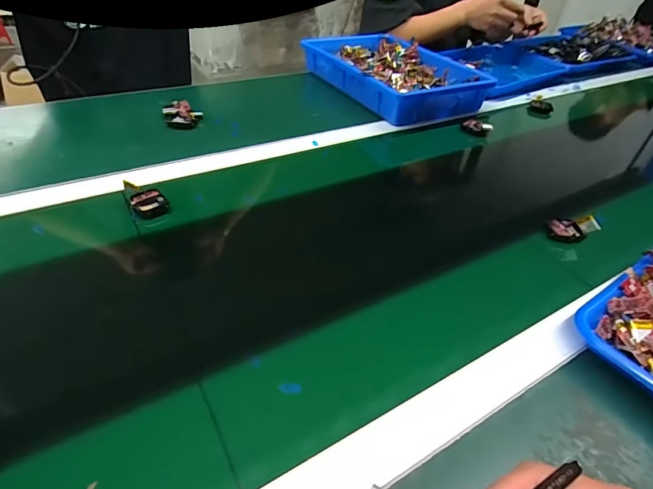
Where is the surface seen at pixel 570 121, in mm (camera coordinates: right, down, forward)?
(1085, -549, 1760)

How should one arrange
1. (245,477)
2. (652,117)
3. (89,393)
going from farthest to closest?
(652,117)
(89,393)
(245,477)

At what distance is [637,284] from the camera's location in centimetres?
38.7

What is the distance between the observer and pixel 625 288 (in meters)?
0.390

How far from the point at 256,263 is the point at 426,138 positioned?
39.66 inches

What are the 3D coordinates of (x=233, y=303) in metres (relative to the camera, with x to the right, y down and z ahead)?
(-0.363, 0.234, 1.551)

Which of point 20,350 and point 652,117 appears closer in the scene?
point 20,350

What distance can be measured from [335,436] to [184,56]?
93.7 cm

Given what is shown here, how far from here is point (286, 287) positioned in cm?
158.7

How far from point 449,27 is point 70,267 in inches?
40.71

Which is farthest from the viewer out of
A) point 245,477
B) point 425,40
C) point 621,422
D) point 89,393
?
point 425,40

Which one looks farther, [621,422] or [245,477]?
[621,422]

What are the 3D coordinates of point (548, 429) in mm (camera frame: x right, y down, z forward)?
(170, 142, 303)

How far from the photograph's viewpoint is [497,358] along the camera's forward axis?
0.426m

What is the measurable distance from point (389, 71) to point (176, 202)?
0.551m

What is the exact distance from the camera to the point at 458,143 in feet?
2.338

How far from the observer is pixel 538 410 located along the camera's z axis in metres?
0.313

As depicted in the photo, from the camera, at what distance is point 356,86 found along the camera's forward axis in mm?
754

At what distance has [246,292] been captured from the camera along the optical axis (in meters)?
1.563

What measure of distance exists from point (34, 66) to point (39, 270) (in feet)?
1.326

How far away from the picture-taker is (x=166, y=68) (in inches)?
35.94

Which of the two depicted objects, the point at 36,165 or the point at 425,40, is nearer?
the point at 36,165

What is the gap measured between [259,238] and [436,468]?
132.7 cm
